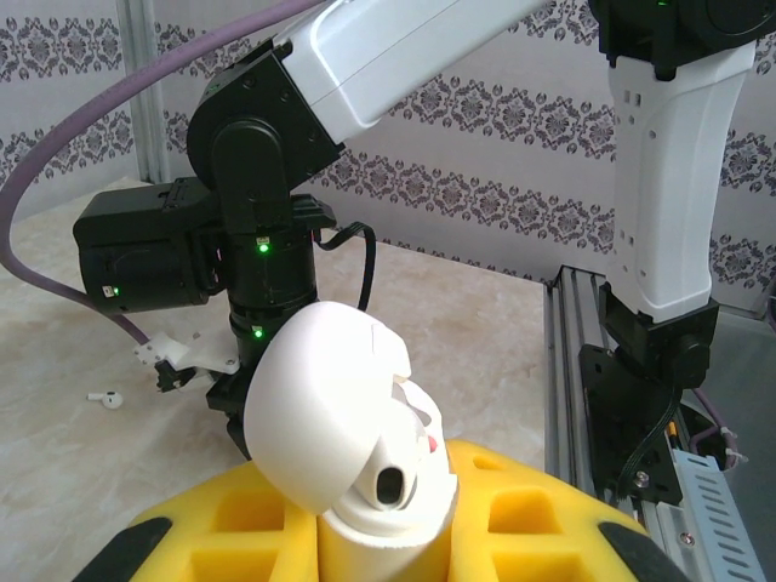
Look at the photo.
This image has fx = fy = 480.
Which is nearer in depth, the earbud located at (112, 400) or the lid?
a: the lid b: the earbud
a: the lid
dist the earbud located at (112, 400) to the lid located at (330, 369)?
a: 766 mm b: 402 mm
b: 402 mm
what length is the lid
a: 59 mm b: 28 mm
b: 28 mm
